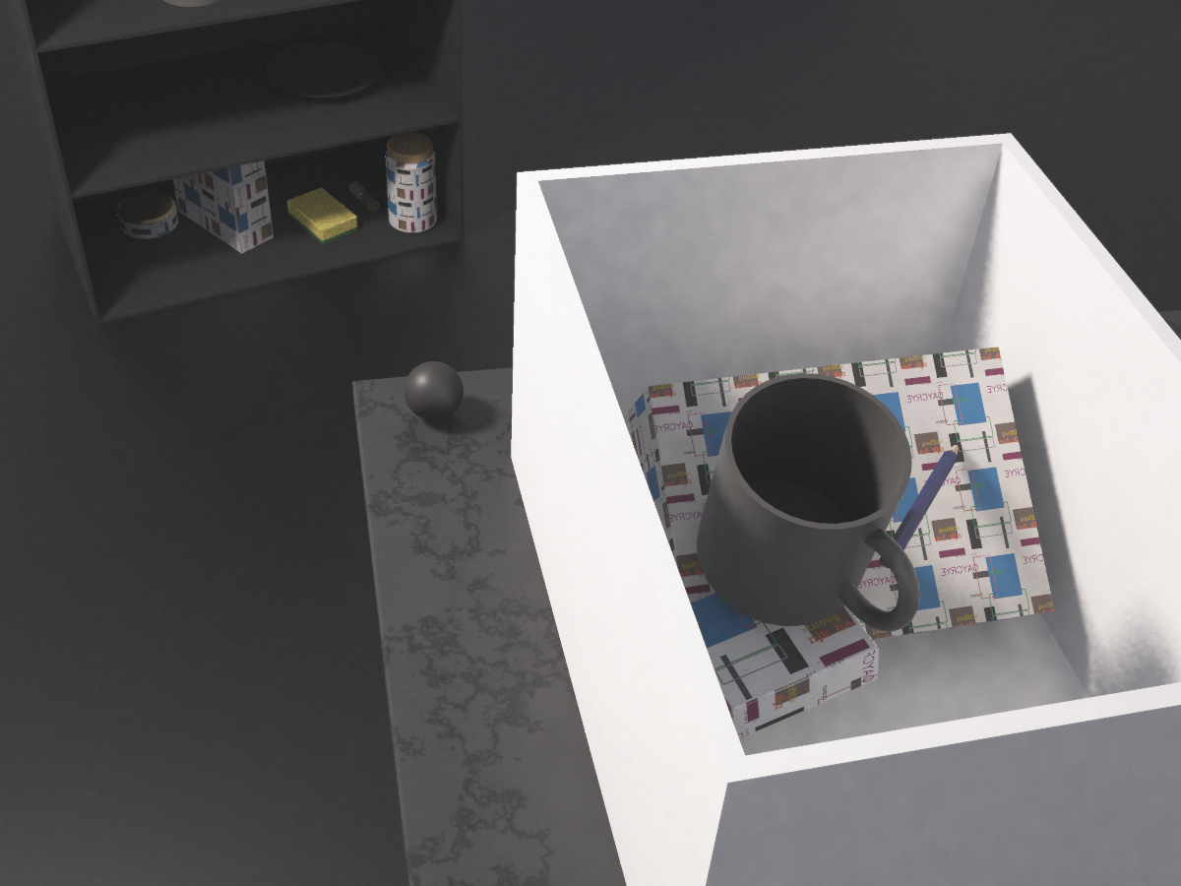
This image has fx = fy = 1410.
### Could you work out the distance between the box at (782, 662) and the pencil at (924, 499), in m?
0.124 meters

### Which lies at the greater depth: the ball at (433, 391) or the pencil at (924, 499)?
the ball

### Distance of the mug at (810, 475) relative to the ball at (433, 391), in m?
0.286 meters

### Say whether the point at (242, 109) sits closer to the lens than the box at (782, 662) does. Yes or no?
no

### Can you tell me whether the point at (638, 151) or the point at (922, 543) is closer to the camera?
the point at (922, 543)

### For this image, determine the depth of the mug at (810, 475). Answer in m.
0.756 meters

